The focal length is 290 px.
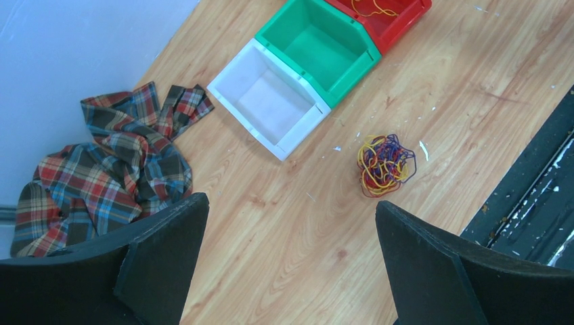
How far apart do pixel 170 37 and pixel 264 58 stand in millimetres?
296

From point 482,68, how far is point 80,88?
2.441 ft

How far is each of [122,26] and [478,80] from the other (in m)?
0.662

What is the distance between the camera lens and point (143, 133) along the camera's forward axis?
1.918 feet

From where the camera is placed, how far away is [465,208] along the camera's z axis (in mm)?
426

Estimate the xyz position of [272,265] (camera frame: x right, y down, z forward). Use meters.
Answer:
(-0.033, 0.166, 0.488)

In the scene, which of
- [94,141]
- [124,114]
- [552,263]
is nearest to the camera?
[552,263]

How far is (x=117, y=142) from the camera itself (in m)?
0.578

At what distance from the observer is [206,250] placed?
0.529 metres

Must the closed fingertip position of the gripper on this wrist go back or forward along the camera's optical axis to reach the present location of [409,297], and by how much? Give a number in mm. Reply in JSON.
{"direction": "back", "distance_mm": 46}

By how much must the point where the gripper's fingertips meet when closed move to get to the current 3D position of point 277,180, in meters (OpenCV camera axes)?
(-0.025, 0.008, 0.370)

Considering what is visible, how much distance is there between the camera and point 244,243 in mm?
511

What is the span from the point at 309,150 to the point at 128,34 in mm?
449

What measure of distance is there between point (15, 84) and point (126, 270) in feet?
2.076

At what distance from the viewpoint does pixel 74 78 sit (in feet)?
1.858

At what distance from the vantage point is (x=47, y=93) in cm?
54.6

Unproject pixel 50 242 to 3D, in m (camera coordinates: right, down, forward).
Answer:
(-0.459, 0.145, 0.548)

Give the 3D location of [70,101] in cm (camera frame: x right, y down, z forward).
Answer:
(-44.9, -13.0, 58.4)

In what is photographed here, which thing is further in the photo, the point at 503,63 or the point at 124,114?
the point at 124,114

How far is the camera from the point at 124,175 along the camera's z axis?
22.38 inches

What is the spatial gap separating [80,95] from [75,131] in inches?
3.34

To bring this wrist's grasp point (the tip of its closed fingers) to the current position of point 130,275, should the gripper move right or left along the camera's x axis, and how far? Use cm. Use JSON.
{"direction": "left", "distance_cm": 4.4}

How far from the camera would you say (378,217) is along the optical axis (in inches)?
5.58

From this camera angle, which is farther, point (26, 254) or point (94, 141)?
point (94, 141)

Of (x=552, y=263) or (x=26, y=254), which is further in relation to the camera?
(x=26, y=254)

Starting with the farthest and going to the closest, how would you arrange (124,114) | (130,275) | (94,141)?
(94,141) → (124,114) → (130,275)

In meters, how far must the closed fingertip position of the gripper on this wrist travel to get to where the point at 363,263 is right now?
0.346
